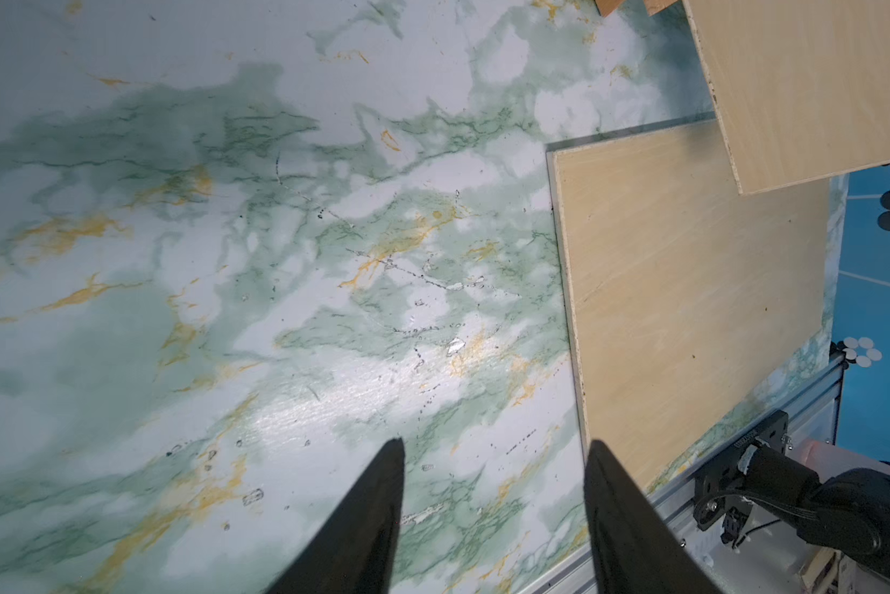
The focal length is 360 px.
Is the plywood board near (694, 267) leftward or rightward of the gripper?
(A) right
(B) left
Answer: A
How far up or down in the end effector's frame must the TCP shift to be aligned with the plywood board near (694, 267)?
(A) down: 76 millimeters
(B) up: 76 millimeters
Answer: A
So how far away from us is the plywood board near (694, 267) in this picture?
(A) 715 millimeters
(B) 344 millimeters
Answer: B
